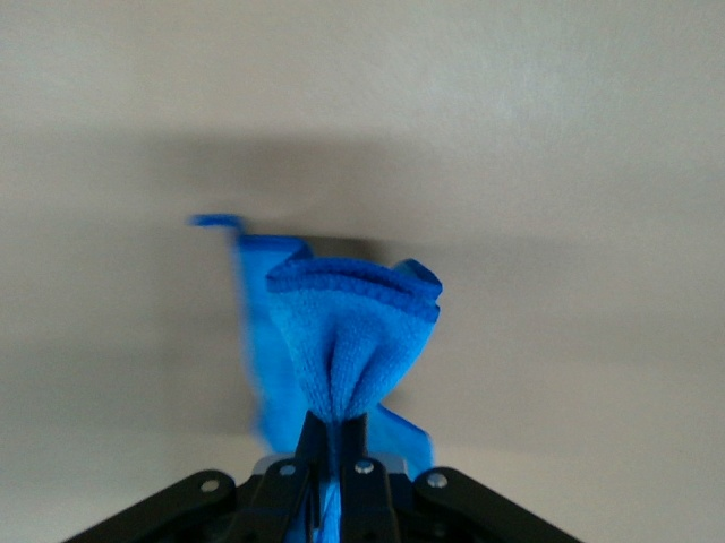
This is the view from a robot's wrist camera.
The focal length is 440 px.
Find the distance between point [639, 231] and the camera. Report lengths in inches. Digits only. 9.7
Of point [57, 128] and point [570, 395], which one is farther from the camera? point [570, 395]
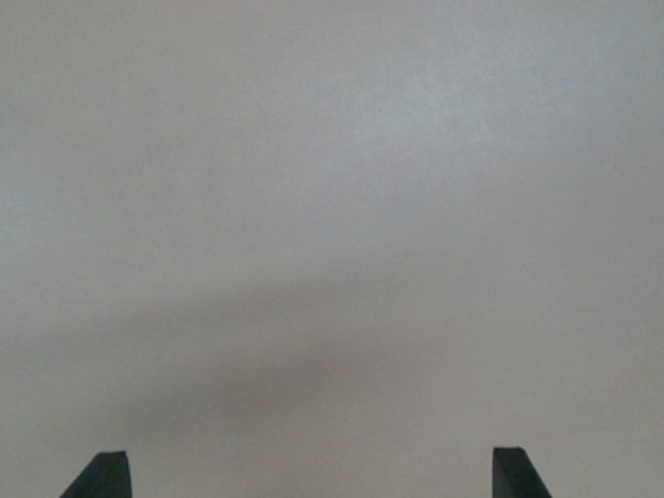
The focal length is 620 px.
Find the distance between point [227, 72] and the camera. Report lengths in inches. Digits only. 24.5
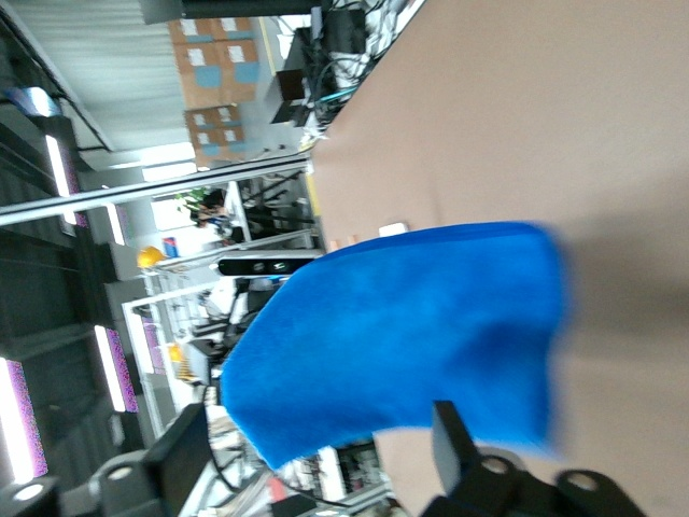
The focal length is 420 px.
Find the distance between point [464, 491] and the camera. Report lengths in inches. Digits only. 3.7
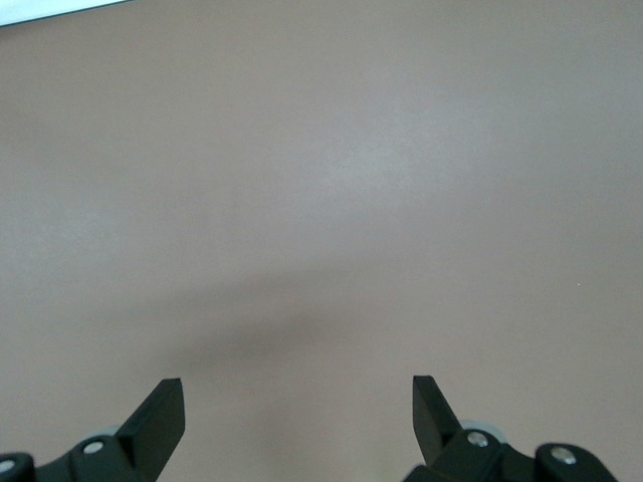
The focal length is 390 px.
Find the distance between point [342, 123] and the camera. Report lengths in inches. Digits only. 24.1
